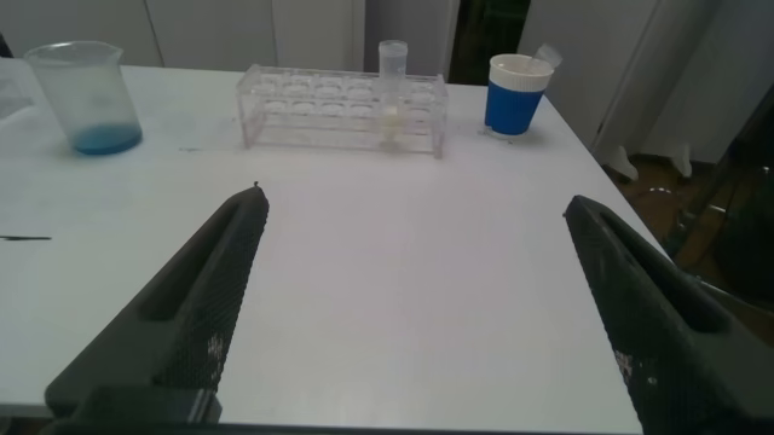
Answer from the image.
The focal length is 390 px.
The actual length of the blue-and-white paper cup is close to 100 millimetres.
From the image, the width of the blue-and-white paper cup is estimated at 66 millimetres.
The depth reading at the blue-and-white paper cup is 462 millimetres.
